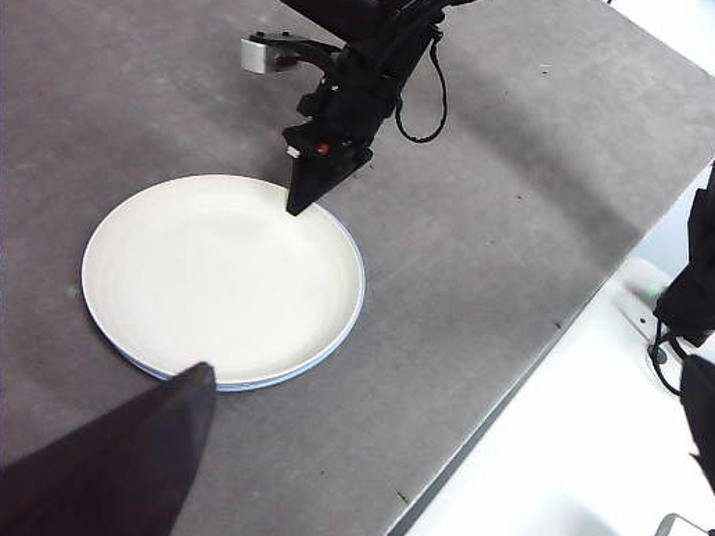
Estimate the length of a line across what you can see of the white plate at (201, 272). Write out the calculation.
Physical size ≈ 21.0 cm
Edges: (84, 253), (360, 309)
Apparent size = sqrt((360 - 84)^2 + (309 - 253)^2) = 282 px
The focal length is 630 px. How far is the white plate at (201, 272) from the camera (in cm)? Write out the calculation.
Depth = focal length * physical size / apparent size = 630 * 21.0 / 282 = 46.9 cm
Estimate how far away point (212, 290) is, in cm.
50.7
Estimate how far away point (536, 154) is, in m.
0.751
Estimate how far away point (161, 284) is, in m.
0.499
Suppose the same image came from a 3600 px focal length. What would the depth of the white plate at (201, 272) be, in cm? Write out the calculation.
Depth = focal length * physical size / apparent size = 3600 * 21.0 / 282 = 268.1 cm
